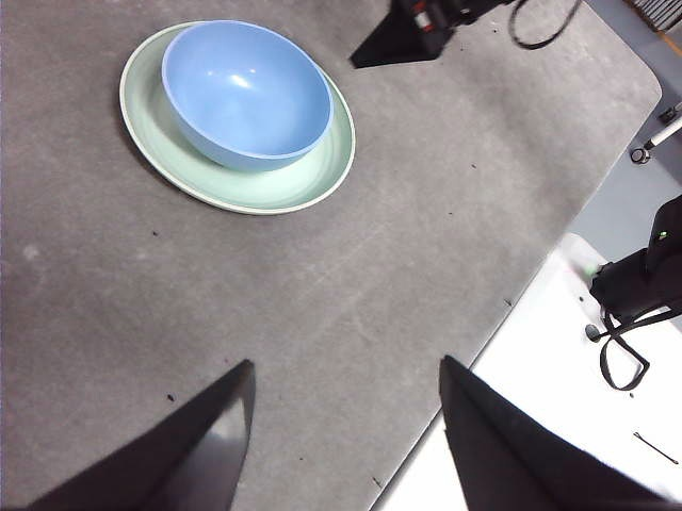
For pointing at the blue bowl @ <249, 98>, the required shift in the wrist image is up.
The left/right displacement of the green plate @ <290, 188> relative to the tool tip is 5.3 cm left.
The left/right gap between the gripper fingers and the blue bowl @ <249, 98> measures 9.1 cm left.
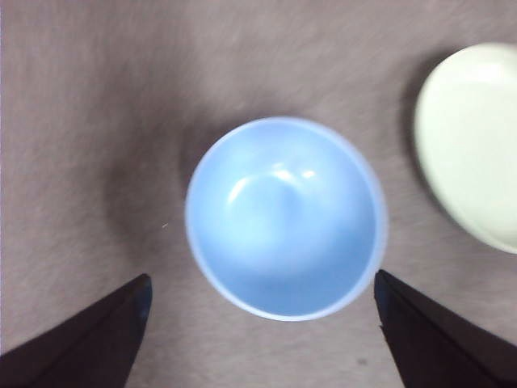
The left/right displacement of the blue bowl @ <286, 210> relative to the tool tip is 1.6 cm right.
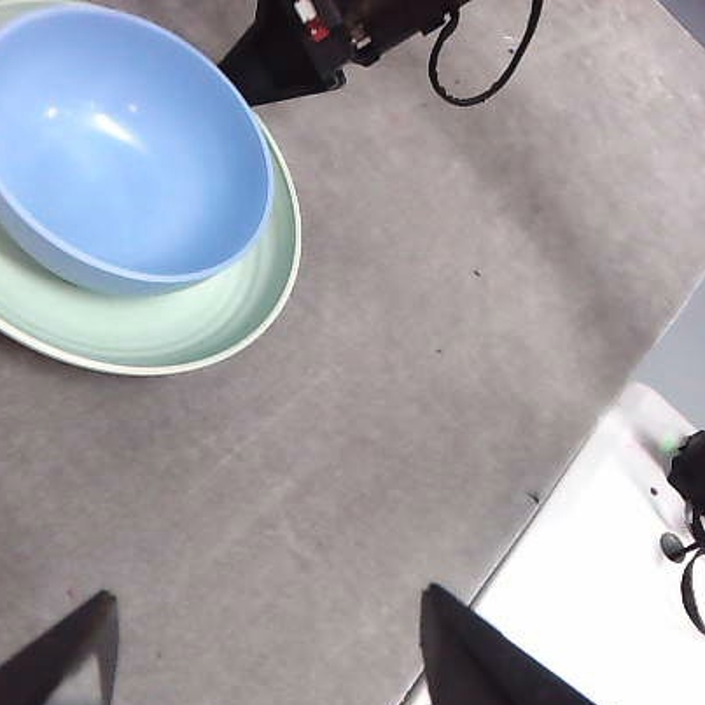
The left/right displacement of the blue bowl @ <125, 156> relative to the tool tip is 8.2 cm left.
